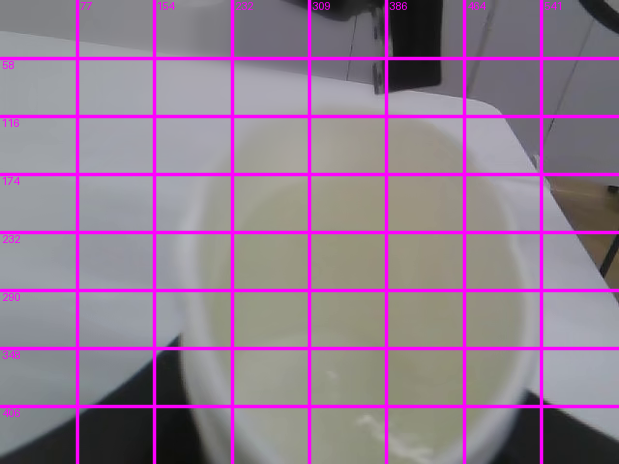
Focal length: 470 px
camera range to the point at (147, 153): 0.31m
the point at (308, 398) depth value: 0.15m
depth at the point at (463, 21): 1.22m
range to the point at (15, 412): 0.15m
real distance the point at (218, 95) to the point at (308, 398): 0.33m
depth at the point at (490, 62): 1.29m
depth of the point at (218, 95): 0.42m
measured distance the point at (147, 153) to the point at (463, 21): 1.13m
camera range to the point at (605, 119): 1.43m
